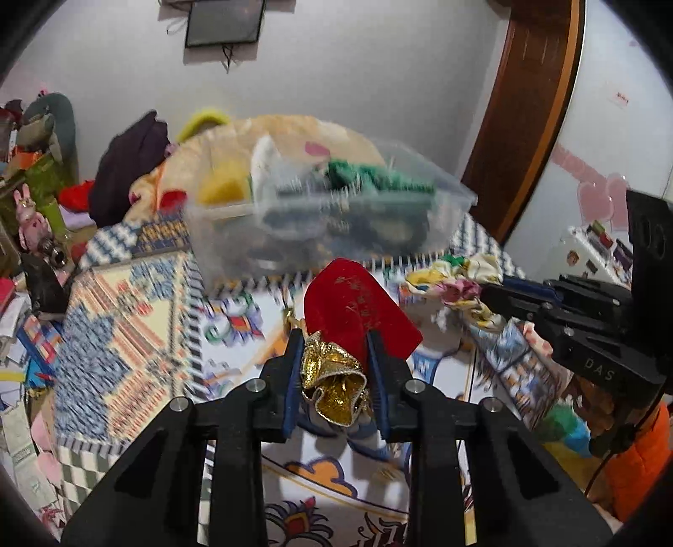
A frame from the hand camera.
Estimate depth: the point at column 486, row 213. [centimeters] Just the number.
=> 195.8
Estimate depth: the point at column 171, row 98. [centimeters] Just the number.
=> 96.1
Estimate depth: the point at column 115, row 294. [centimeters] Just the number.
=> 16.7
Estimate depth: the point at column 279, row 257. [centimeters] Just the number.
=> 19.7
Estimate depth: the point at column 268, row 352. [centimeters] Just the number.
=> 16.4
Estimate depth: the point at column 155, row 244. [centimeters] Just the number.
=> 21.9
